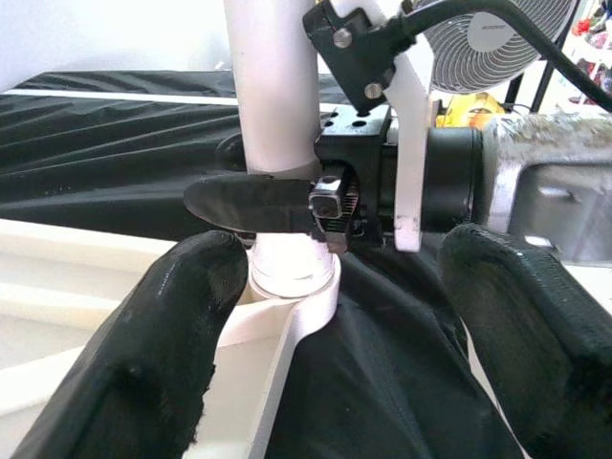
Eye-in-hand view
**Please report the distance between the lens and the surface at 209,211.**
It's roughly 182 millimeters from the lens.

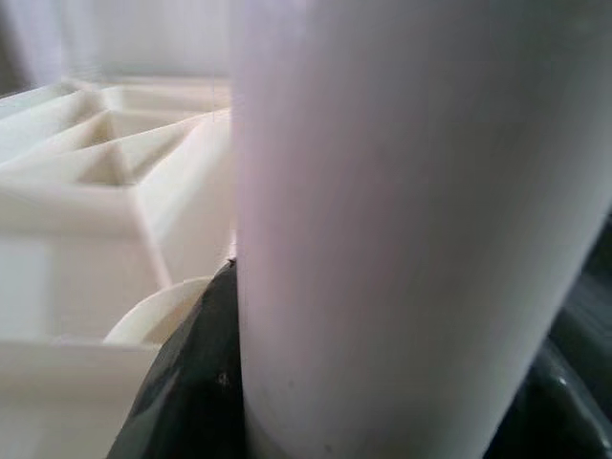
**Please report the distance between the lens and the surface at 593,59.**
It's roughly 36 millimeters from the lens.

